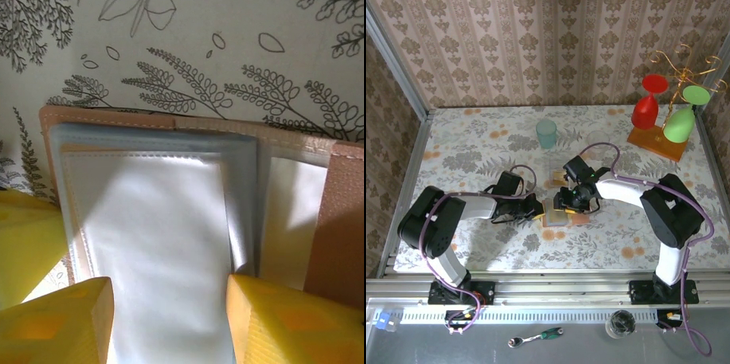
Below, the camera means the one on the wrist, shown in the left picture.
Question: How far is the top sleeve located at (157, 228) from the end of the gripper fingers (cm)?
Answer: Distance is 1.9 cm.

